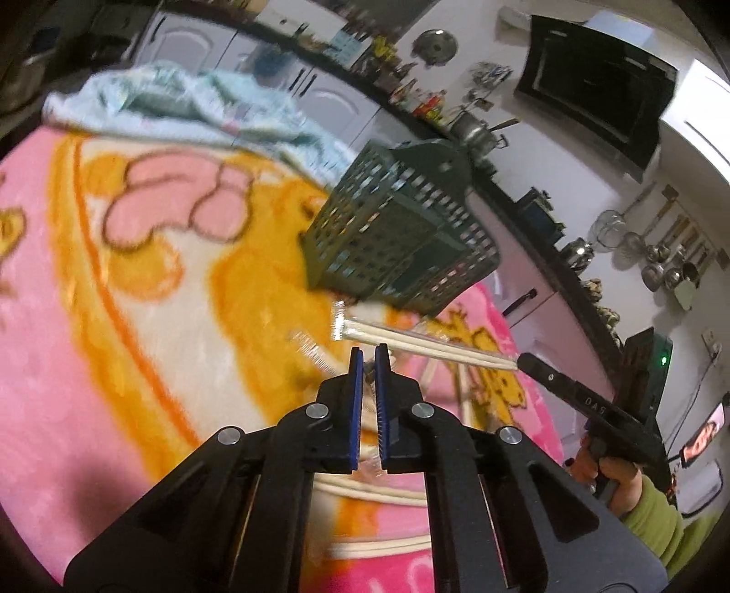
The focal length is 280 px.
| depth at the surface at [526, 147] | 116.7 cm |
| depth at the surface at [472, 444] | 6.3 cm |
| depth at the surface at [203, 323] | 15.3 cm |
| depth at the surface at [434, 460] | 6.0 cm |
